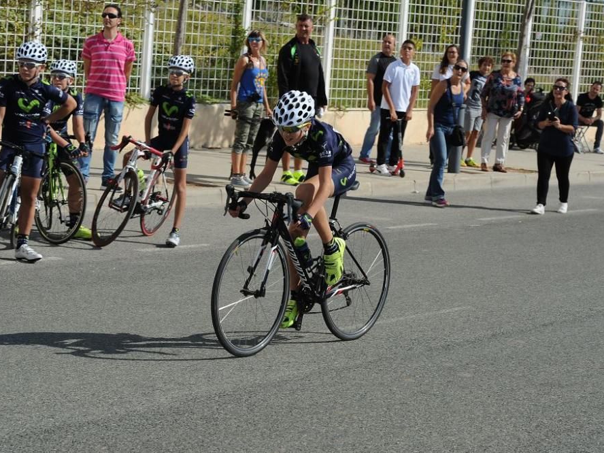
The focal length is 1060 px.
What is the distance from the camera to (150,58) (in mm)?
17659

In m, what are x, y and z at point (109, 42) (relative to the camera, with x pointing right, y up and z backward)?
(-2.37, 2.27, -13.12)

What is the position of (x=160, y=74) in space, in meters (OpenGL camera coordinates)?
(-2.40, 2.57, -18.00)

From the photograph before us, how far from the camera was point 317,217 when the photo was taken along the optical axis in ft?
22.0

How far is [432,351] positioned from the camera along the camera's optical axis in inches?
271

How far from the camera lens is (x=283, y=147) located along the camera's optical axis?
22.1 feet

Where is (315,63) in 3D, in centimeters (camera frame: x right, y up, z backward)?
(18, 222, -1453)

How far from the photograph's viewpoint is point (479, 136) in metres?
21.9

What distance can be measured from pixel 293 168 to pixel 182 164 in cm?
616

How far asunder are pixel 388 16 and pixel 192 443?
17559 mm

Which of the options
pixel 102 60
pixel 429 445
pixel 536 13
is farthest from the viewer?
pixel 536 13

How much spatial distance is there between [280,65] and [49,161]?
5259mm

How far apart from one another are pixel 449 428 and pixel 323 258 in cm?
179

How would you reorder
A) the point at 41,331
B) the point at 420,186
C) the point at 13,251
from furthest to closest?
the point at 420,186, the point at 13,251, the point at 41,331

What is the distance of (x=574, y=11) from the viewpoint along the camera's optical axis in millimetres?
26038

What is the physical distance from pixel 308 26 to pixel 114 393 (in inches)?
374

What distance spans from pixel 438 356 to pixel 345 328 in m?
0.71

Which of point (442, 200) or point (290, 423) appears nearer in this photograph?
point (290, 423)

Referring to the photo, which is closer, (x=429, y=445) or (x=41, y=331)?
(x=429, y=445)

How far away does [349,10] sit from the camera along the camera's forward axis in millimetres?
20655

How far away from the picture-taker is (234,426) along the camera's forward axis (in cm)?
528

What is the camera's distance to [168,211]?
35.0 feet

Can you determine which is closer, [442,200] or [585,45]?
[442,200]
